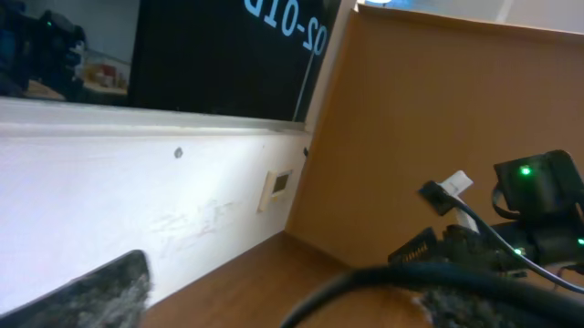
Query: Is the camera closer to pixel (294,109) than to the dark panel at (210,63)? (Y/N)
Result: N
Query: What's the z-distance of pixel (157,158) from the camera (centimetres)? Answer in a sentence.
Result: In camera coordinates, pixel (157,158) has a depth of 48 centimetres.
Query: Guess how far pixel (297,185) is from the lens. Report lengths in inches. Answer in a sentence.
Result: The distance from the camera to pixel (297,185) is 41 inches.
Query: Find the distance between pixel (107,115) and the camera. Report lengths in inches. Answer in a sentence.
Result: The range from the camera to pixel (107,115) is 16 inches.
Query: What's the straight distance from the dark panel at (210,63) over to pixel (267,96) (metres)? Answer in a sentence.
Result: Taking depth into account, the dark panel at (210,63) and pixel (267,96) are 0.23 metres apart.
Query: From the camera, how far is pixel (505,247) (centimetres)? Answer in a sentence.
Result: Measured from the camera, pixel (505,247) is 32 centimetres away.
